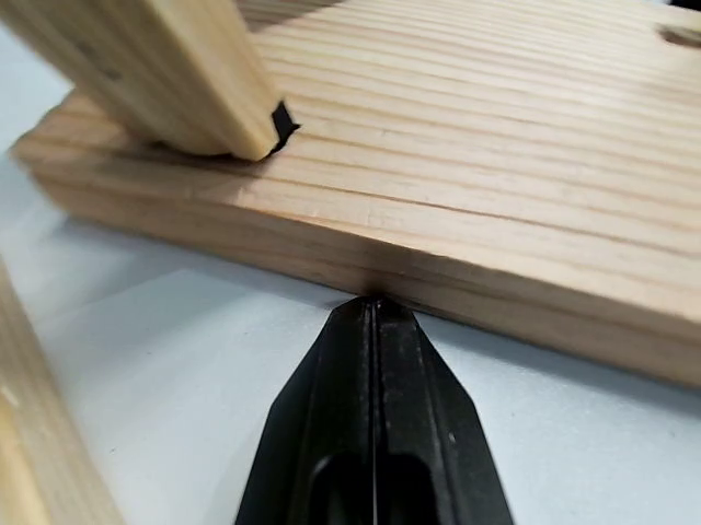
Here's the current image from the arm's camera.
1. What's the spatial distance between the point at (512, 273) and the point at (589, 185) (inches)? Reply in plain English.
Close to 1.5 inches.
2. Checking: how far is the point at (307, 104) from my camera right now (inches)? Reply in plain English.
The camera is 4.2 inches from the point at (307, 104).
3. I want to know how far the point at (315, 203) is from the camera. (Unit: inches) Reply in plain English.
Maybe 3.3 inches.
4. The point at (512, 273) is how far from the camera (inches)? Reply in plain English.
I'd estimate 2.8 inches.
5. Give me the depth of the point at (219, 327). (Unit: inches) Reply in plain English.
That's 4.0 inches.
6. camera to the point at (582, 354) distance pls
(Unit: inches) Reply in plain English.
Somewhere near 3.5 inches.
